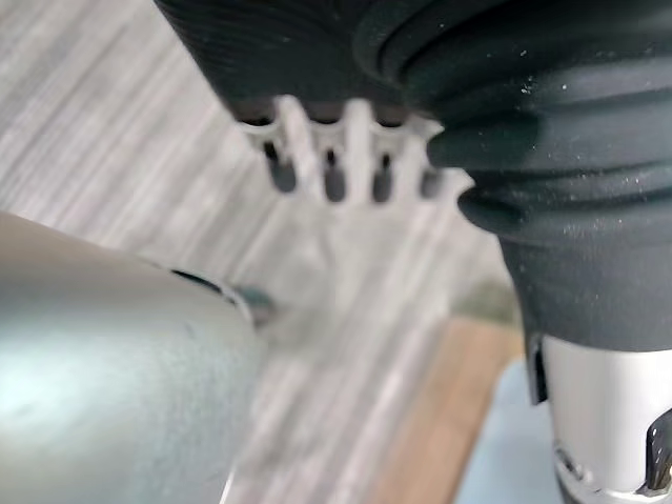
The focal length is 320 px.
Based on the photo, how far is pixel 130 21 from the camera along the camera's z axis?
0.557 meters

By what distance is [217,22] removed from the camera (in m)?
0.070

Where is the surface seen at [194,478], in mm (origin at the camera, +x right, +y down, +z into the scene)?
(-68, 108, 150)

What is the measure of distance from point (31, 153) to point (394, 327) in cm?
67.5

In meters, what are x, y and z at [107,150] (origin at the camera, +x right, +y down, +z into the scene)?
(-0.370, -0.164, 0.533)

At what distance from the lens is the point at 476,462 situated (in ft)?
1.378

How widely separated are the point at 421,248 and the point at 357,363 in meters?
0.261

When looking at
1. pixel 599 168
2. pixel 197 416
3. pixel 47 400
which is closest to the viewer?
pixel 599 168

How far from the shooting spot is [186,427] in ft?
0.468

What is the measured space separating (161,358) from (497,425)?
45.2 cm

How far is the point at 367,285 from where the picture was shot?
61.2 cm

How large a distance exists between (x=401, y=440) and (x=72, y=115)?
2.559ft

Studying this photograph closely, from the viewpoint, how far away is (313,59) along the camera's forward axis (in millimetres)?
77

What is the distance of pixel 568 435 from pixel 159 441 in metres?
0.148

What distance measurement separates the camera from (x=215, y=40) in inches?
2.86

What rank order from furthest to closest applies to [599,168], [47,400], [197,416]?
[197,416] → [47,400] → [599,168]

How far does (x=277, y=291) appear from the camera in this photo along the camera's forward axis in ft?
1.879

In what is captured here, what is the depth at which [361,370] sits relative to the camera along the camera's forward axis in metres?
0.597

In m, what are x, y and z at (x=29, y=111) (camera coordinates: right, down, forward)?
(-0.480, -0.221, 0.513)

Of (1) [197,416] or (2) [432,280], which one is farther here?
(2) [432,280]

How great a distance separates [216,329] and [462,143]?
152mm

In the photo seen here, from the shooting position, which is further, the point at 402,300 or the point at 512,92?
the point at 402,300

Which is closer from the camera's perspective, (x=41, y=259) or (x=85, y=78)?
(x=41, y=259)
